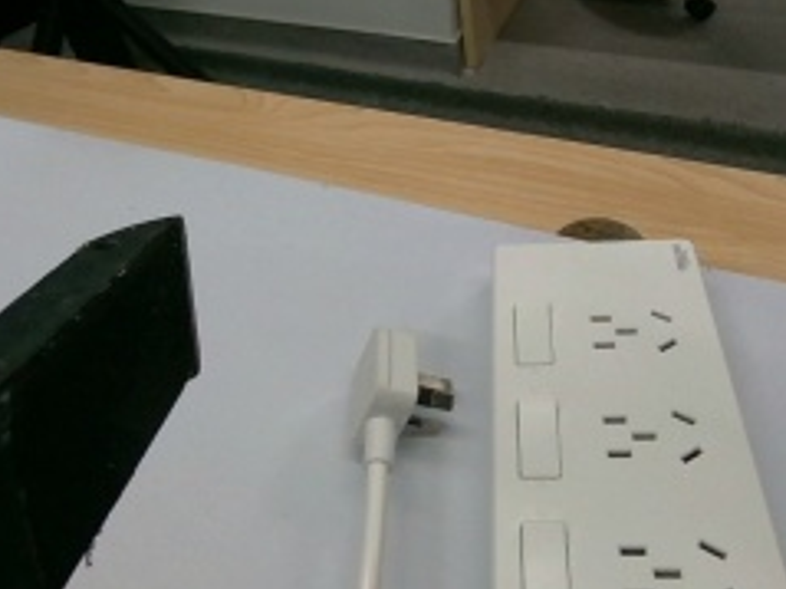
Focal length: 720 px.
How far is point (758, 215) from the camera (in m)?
0.374
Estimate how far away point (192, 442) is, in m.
0.281
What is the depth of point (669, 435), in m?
0.238
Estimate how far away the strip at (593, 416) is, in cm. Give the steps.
True size ~ 8.3 cm
Opposite edges: (495, 418), (742, 415)
Size in the image = sqrt((742 - 495)**2 + (418 - 415)**2) = 247 px
Distance = focal length * true size / size in the image = 720 * 8.3 / 247 = 24.2 cm
